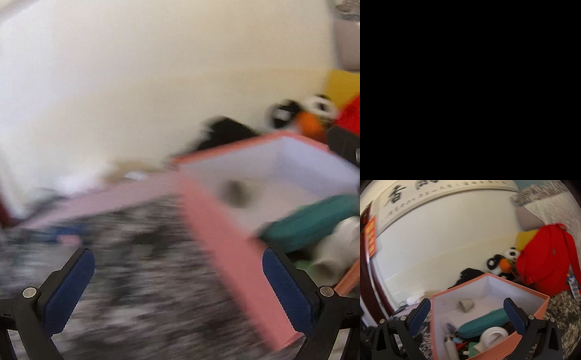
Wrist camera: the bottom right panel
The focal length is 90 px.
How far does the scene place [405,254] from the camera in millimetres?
607

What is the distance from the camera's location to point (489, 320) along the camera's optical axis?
20.5 centimetres

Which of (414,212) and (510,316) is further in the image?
(414,212)

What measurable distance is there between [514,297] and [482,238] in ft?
1.729

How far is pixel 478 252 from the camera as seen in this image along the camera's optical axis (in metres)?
0.705

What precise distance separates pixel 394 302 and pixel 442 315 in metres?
0.760

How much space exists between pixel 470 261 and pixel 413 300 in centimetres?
58.2

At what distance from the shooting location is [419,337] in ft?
0.878

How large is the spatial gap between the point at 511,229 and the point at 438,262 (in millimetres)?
715

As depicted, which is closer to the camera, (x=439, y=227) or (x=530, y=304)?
(x=530, y=304)

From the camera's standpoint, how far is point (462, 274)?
0.709m

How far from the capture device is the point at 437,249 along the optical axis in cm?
64.8

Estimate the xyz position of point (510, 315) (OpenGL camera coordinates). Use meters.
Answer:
(0.047, -0.052, -0.085)

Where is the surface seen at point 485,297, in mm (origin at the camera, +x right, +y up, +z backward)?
(83, -151, -465)

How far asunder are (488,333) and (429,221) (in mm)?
789

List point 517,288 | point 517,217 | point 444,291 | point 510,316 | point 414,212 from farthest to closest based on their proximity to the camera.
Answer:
point 517,217, point 414,212, point 444,291, point 517,288, point 510,316

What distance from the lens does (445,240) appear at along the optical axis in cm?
64.6

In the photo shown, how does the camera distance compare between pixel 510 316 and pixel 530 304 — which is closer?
pixel 510 316

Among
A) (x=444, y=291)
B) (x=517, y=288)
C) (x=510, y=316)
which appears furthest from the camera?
(x=444, y=291)

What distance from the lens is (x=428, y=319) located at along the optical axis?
392mm

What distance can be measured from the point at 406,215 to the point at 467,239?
0.637 m

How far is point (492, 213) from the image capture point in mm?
651

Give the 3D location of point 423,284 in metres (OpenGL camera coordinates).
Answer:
(-0.408, -0.117, -0.676)
